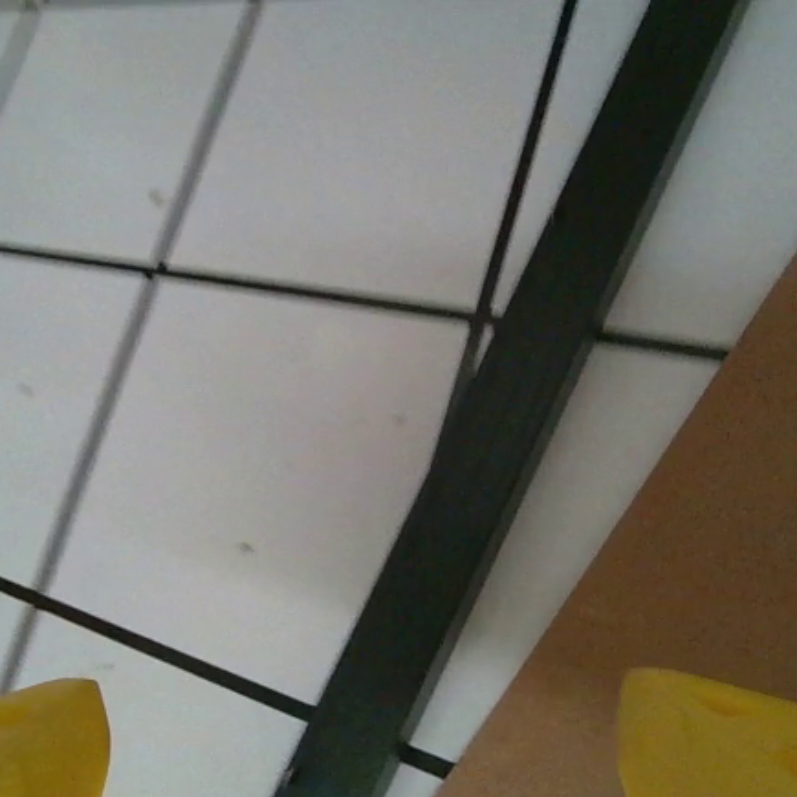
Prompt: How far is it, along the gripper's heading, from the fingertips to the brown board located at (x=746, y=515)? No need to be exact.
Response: 5 centimetres

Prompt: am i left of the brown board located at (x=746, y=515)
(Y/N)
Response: Y

